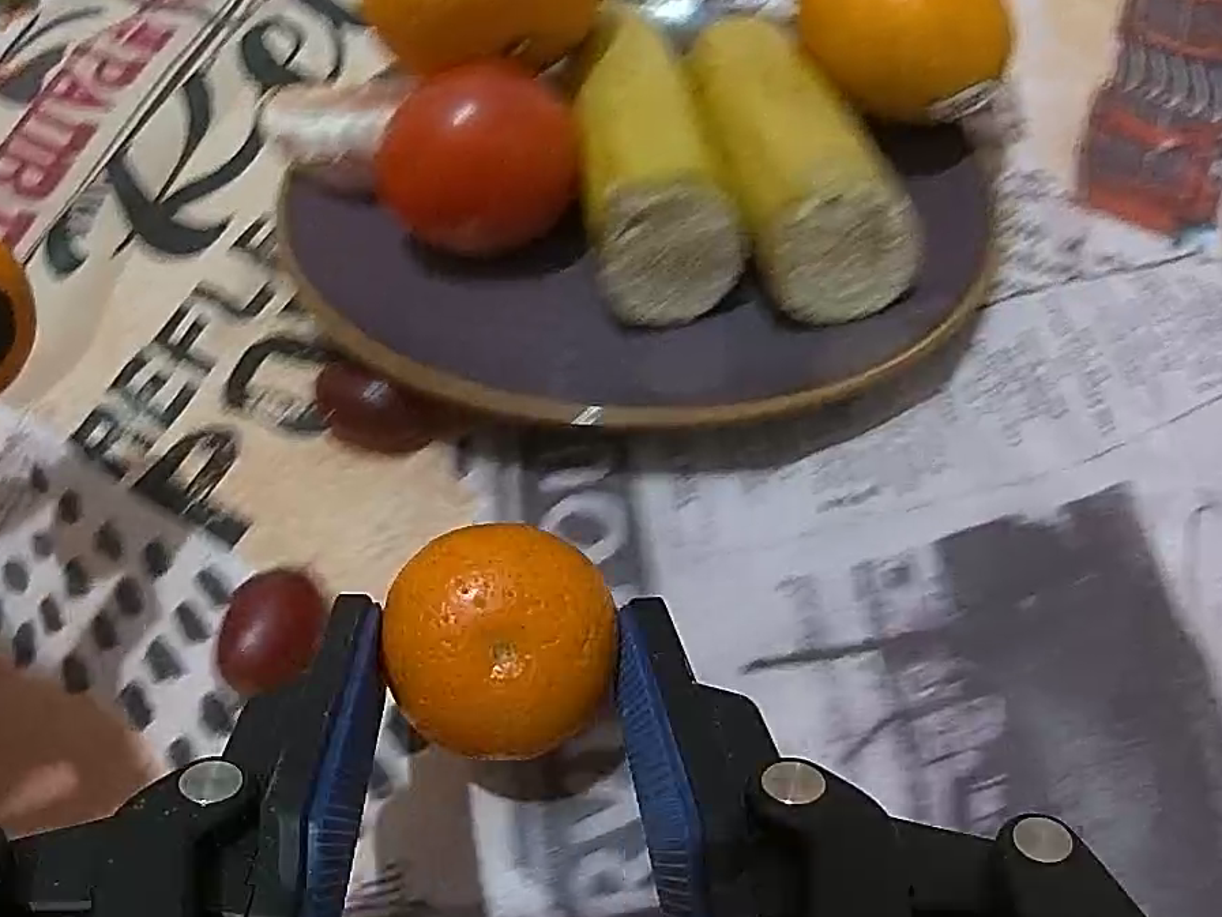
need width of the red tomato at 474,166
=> 0.047 m
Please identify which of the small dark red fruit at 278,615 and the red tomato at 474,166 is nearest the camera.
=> the small dark red fruit
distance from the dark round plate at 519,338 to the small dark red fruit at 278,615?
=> 0.081 m
